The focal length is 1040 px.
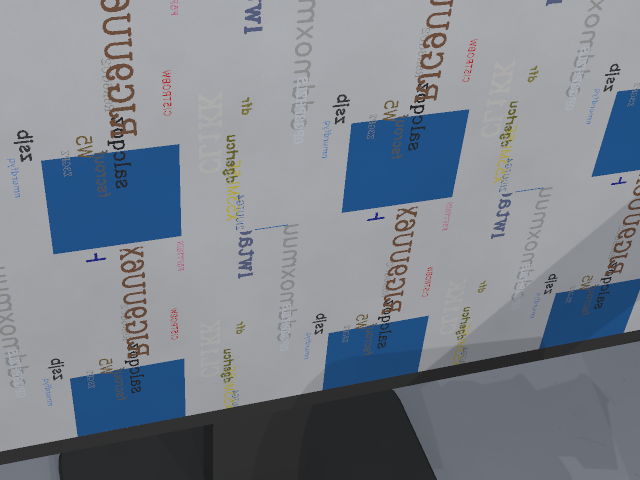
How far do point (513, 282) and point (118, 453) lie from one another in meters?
0.265

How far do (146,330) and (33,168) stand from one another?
0.353 feet

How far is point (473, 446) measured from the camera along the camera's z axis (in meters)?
0.668

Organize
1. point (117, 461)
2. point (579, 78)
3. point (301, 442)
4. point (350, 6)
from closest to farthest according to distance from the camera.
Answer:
point (350, 6) < point (579, 78) < point (301, 442) < point (117, 461)

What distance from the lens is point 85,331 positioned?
0.469m

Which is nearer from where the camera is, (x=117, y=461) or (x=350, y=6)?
(x=350, y=6)

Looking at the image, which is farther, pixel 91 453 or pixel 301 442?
pixel 91 453

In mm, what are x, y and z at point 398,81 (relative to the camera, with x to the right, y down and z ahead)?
(32, -65, 429)

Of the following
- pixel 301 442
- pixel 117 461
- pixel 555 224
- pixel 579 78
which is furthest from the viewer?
pixel 117 461

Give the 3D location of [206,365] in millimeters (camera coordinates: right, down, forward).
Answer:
(-55, 61, 508)

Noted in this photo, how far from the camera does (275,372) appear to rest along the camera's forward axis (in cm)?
52.7

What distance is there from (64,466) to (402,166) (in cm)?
30.1

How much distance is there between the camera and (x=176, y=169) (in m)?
0.424

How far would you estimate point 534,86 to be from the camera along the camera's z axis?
453 millimetres

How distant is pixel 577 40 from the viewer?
443 millimetres

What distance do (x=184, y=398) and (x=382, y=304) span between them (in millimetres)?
109

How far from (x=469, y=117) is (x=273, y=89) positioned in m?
0.093

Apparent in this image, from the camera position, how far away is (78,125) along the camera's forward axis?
0.397 m

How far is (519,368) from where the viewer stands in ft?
2.370

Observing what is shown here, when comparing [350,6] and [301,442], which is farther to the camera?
[301,442]

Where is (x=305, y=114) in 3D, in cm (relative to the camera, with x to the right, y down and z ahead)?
(-0.6, -5.1, 42.6)

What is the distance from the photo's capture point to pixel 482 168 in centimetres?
47.6

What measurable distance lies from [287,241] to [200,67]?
0.104 m
